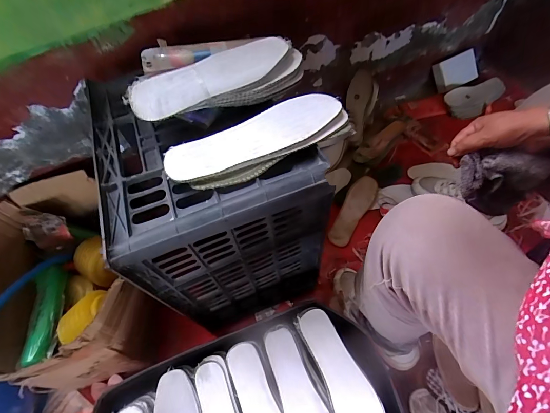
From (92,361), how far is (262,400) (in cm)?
31.2

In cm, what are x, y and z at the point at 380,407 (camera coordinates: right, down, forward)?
(16.7, 31.7, 47.5)

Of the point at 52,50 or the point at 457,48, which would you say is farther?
the point at 457,48

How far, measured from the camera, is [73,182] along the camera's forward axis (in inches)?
26.12

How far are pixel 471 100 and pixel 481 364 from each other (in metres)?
0.997

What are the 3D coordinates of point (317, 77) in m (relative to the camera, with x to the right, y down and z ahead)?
(0.118, -0.355, 0.829)

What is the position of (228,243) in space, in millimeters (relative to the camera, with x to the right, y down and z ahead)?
(-63, 50, 406)

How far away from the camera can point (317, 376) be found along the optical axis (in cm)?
51.6

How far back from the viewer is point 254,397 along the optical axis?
1.688 feet

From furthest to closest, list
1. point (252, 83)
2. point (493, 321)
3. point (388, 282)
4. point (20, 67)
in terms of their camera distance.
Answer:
point (20, 67), point (252, 83), point (388, 282), point (493, 321)

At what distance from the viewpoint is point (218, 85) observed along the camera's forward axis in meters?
0.393

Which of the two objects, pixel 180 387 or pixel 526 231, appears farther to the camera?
pixel 526 231

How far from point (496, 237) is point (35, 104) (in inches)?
29.60

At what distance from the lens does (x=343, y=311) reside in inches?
27.48

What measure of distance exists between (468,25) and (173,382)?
1.284 m

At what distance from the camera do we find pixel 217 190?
359 millimetres

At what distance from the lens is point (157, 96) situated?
375 millimetres

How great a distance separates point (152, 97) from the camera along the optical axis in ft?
1.223

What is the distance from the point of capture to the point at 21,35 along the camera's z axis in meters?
0.481

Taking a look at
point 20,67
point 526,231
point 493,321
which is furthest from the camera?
point 526,231

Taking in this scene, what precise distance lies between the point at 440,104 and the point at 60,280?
1.206 meters

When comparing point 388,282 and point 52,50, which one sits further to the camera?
point 52,50

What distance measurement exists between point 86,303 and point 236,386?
0.317 metres
